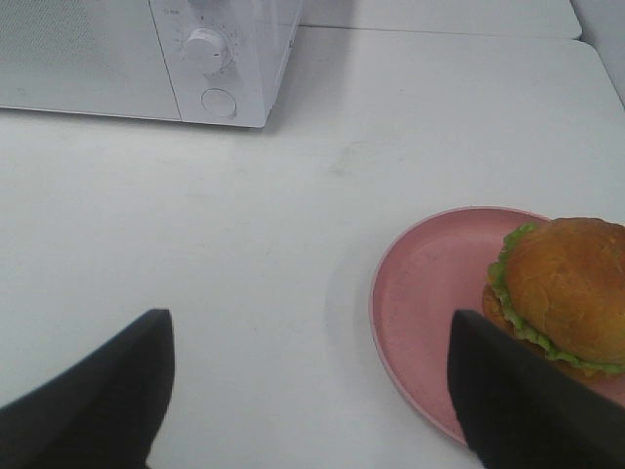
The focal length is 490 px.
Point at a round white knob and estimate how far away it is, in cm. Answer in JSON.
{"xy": [207, 53], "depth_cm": 44.6}
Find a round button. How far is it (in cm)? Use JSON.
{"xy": [218, 102], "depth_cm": 50.6}
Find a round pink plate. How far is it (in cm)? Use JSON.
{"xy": [431, 276], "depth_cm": 41.2}
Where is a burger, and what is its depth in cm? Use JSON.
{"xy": [554, 290], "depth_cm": 30.2}
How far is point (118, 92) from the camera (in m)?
0.52
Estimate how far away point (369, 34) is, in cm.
68.0
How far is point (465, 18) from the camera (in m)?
0.70
